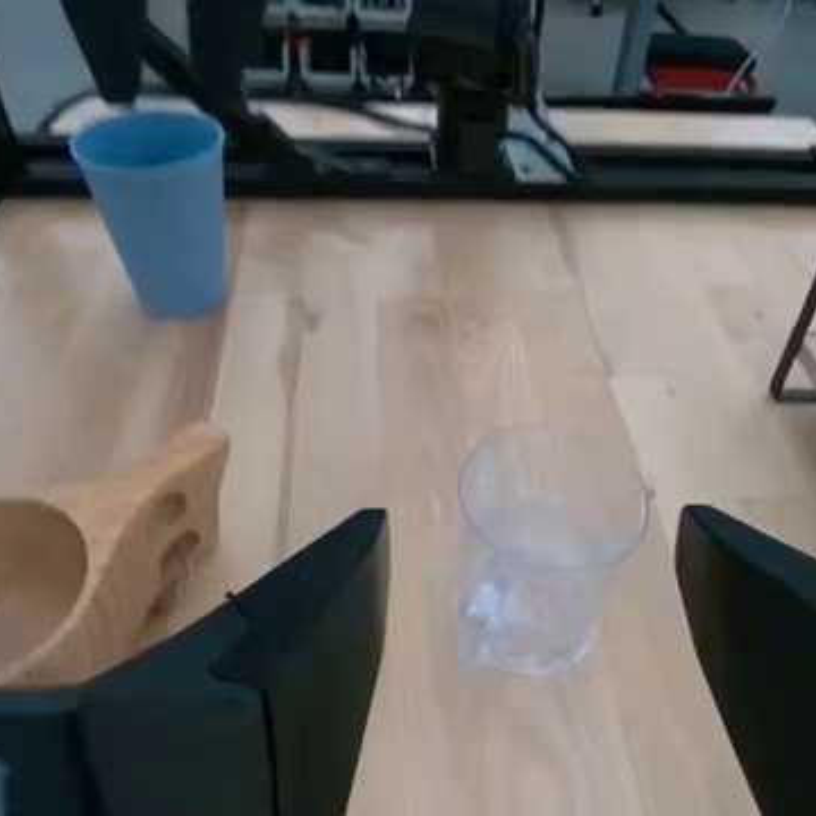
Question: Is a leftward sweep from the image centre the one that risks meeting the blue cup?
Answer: Yes

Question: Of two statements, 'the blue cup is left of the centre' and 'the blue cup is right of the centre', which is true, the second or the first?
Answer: The first

